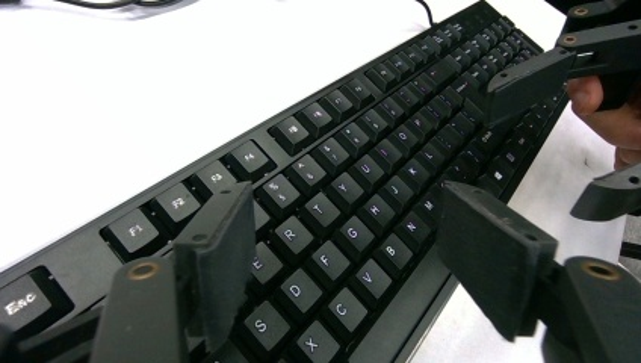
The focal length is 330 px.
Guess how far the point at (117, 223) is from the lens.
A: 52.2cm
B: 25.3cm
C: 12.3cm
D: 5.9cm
C
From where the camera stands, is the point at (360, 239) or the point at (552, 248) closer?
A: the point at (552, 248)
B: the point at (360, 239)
A
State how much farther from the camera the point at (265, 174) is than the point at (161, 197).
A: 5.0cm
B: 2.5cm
B
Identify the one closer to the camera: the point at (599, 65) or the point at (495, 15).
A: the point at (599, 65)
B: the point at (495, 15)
A
